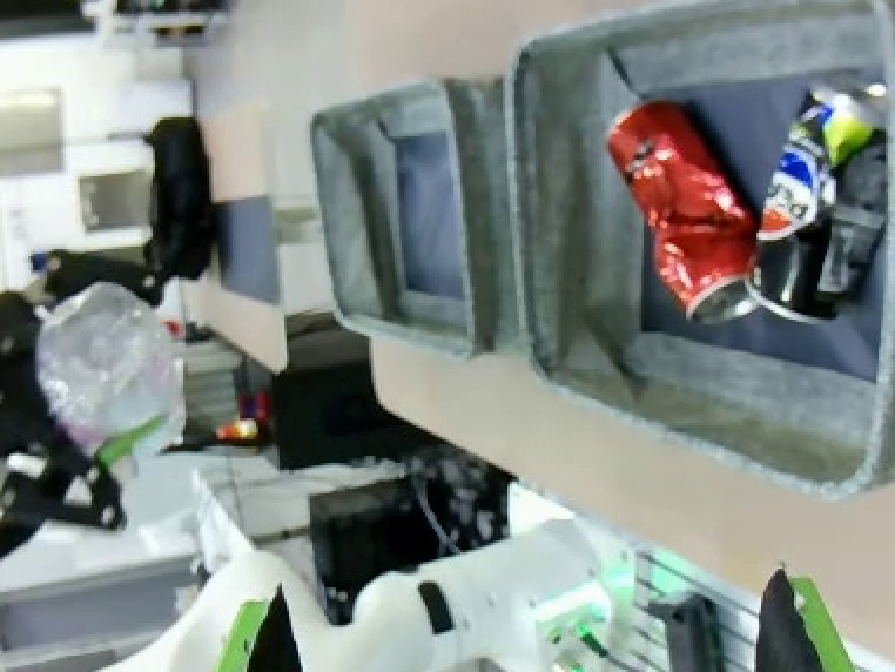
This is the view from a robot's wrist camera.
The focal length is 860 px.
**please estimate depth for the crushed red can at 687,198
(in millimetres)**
458

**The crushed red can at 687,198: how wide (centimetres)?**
5.3

